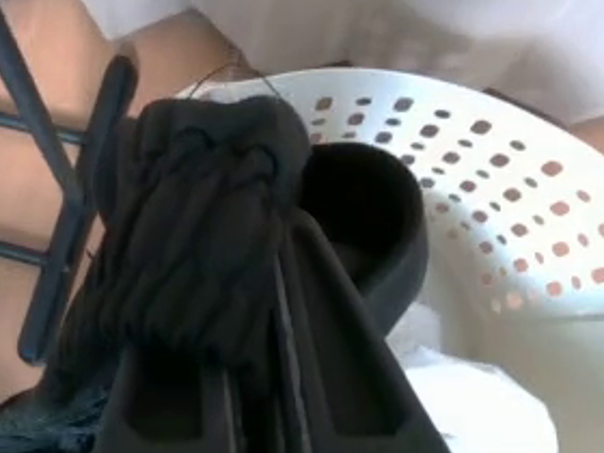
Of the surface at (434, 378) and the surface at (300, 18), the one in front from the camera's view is the surface at (434, 378).
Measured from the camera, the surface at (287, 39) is 88.3 centimetres away.
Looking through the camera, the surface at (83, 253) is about 83.8 centimetres away.
